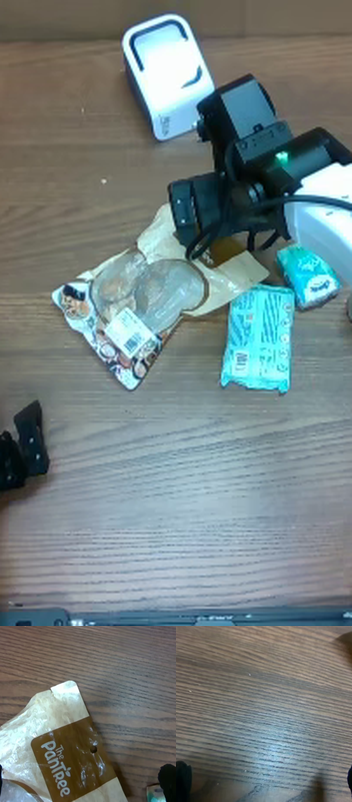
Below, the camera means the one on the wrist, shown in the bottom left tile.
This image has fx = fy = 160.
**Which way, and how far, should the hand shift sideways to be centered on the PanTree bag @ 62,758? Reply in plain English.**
My estimate is 2.2 cm left.

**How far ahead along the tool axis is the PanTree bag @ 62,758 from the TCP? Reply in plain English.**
5.0 cm in the pointing direction.

